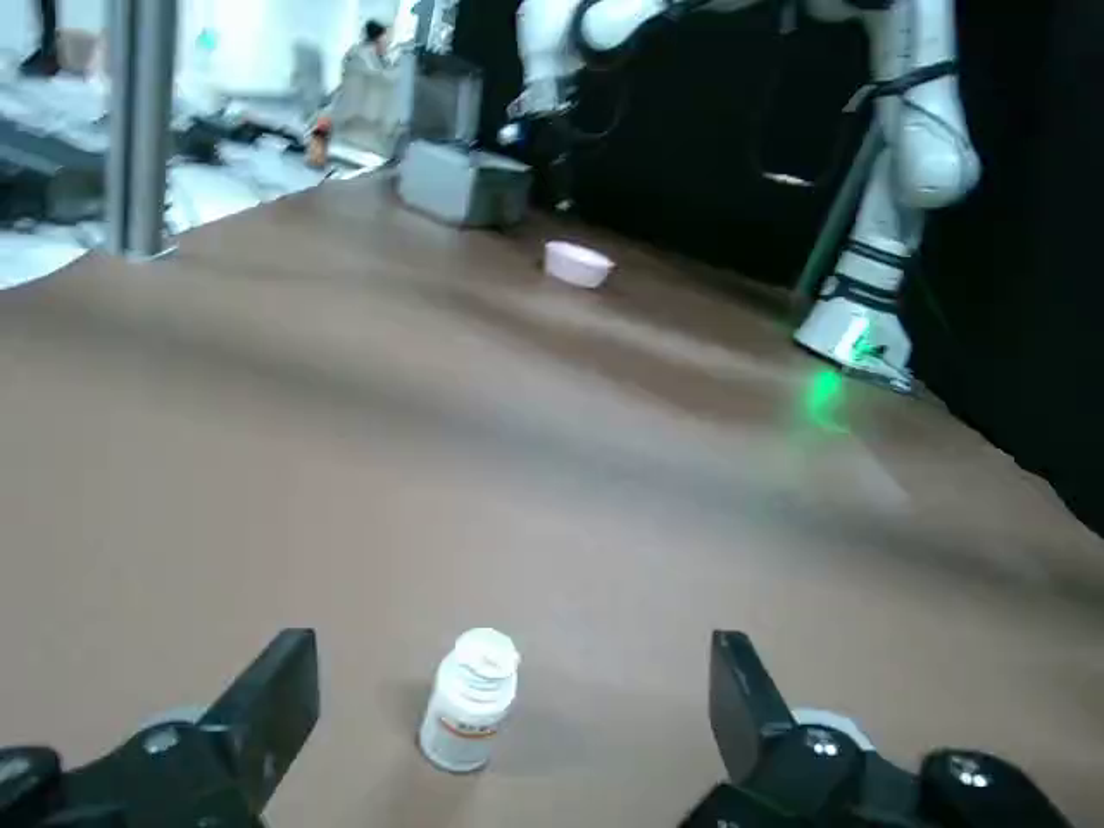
Tell me the width of the upright vitamin box in the real world.
=> To grasp the upright vitamin box, the gripper must open about 0.033 m.
Actual length of the upright vitamin box, please.
=> The physical length of the upright vitamin box comes to roughly 0.062 m.
Say the depth of the upright vitamin box.
=> The upright vitamin box is at a depth of 0.267 m.
